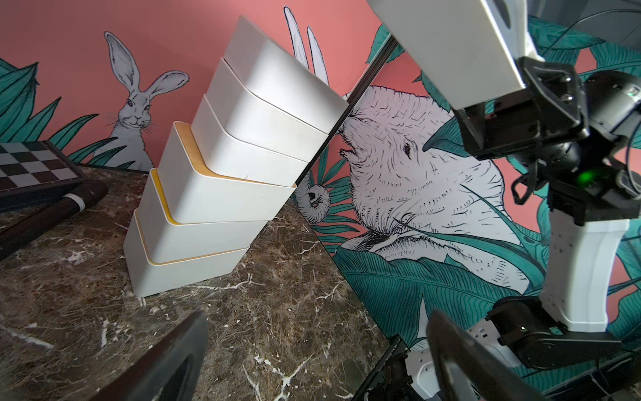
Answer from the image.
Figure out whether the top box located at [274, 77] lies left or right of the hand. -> left
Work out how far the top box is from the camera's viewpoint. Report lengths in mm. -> Looks like 280 millimetres.
